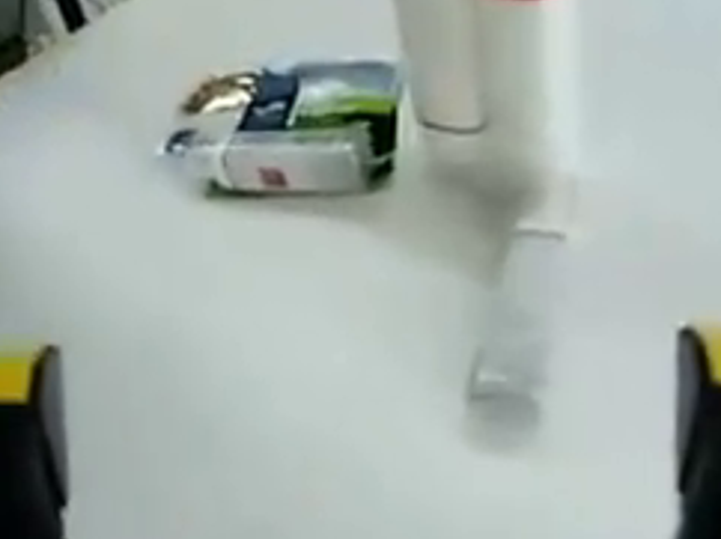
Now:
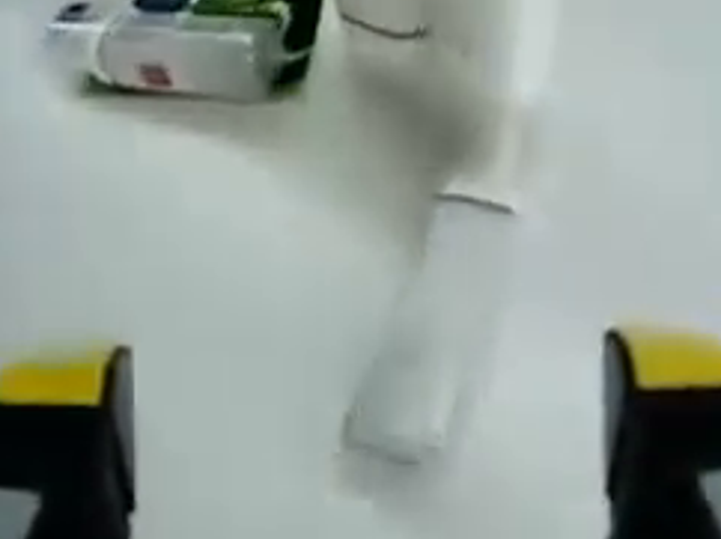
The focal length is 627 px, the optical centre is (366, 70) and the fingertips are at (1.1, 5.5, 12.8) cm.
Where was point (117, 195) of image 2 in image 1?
[255, 268]
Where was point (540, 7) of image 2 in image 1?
[569, 98]
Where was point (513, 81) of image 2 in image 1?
[559, 160]
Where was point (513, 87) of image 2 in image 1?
[559, 164]
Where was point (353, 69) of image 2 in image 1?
[432, 162]
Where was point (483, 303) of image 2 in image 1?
[550, 333]
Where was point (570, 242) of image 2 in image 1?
[612, 273]
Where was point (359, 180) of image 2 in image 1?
[442, 245]
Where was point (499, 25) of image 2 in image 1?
[542, 118]
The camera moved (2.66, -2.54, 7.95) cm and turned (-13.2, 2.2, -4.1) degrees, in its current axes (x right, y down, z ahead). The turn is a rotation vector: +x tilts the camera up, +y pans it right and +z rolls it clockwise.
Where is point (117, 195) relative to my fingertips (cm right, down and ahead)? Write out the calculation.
Match in image 1: (255, 268)
Lens distortion: too large to triangulate
Depth by eye ≈ 23.9 cm
Right of the camera ≈ -10.2 cm
Down from the camera ≈ 5.1 cm
From the fingertips = (right, down, depth) - fingertips = (-10.2, 5.1, 23.9) - (1.1, 5.5, 12.8) = (-11.3, -0.4, 11.1) cm
Would the fingertips close on that exact spot? no
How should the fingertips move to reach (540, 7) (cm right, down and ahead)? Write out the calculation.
Match in image 1: (569, 98)
Lens distortion: too large to triangulate
Depth by eye ≈ 19.7 cm
Right of the camera = (x - centre x) × depth / focal length = (540 - 366) × 19.7 / 627 = 5.5 cm
Down from the camera = (y - centre y) × depth / focal length = (7 - 70) × 19.7 / 627 = -2.0 cm
From the fingertips = (right, down, depth) - fingertips = (5.5, -2.0, 19.7) - (1.1, 5.5, 12.8) = (4.4, -7.5, 6.9) cm
Would the fingertips close on that exact spot? no
